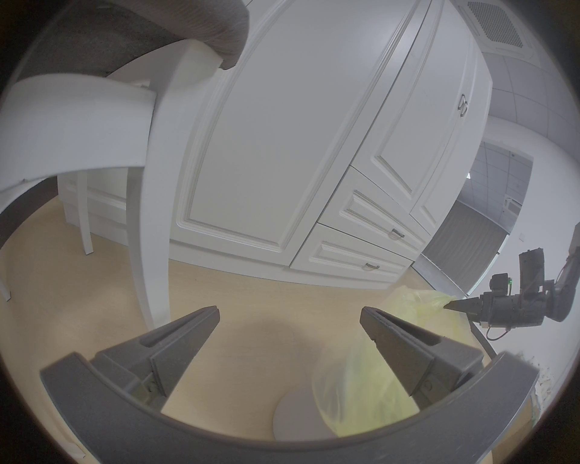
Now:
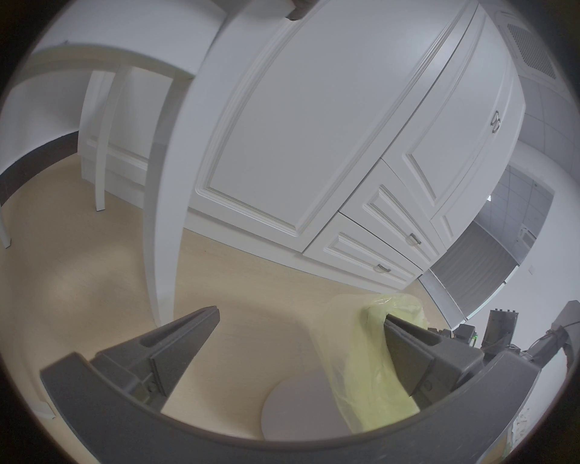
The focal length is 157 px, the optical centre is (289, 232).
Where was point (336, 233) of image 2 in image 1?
[319, 242]
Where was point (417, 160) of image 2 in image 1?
[387, 160]
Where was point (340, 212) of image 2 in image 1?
[319, 222]
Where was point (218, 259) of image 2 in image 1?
[209, 284]
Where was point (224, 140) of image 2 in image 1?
[196, 172]
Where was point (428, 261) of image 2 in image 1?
[416, 250]
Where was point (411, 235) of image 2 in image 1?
[393, 230]
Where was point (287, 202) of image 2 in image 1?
[266, 222]
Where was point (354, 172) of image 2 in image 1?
[326, 183]
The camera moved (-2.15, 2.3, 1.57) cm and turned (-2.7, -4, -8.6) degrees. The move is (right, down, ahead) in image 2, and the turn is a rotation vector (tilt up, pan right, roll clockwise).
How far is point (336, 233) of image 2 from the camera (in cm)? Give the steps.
Same point in image 1: (319, 242)
Lens distortion: small
Without the rotation = (319, 242) rotated by (2.7, 4, 8.6) degrees = (329, 240)
Disparity in x = 329 - 336 = -7 px, too small to triangulate
Depth ≈ 47.1 cm
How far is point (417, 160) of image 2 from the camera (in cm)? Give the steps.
Same point in image 1: (387, 160)
Lens distortion: too large to triangulate
Depth ≈ 34.8 cm
